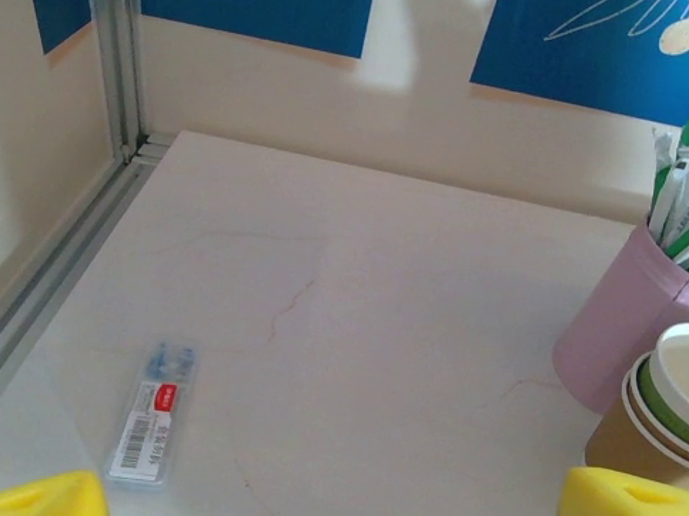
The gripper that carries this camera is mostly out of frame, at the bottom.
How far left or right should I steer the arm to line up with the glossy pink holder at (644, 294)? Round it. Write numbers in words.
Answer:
Nine inches to the right
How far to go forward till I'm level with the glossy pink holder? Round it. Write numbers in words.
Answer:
Twelve inches
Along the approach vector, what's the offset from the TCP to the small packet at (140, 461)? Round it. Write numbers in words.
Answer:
Eight inches
